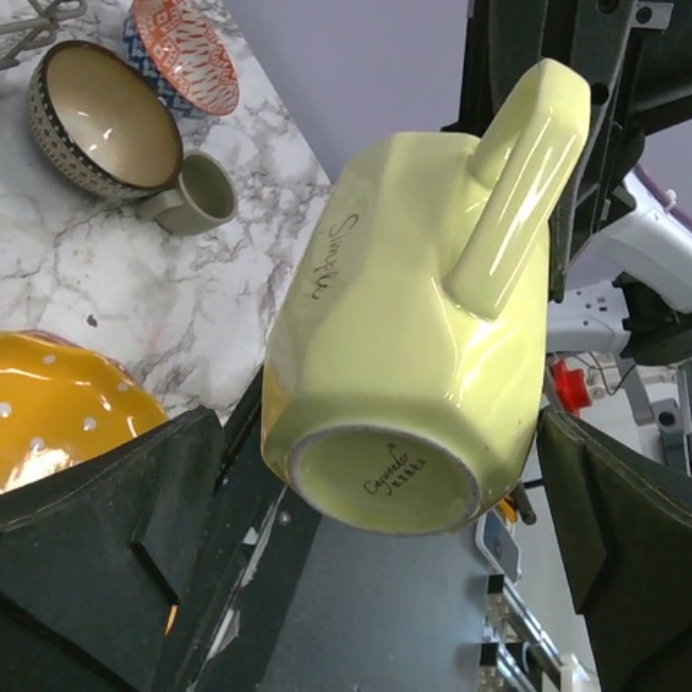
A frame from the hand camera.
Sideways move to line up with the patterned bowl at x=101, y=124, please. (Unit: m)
Left: 0.235 meters.
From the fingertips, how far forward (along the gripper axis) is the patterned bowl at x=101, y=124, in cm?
34.8 centimeters.
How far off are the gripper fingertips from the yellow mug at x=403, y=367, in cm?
3.4 centimeters.
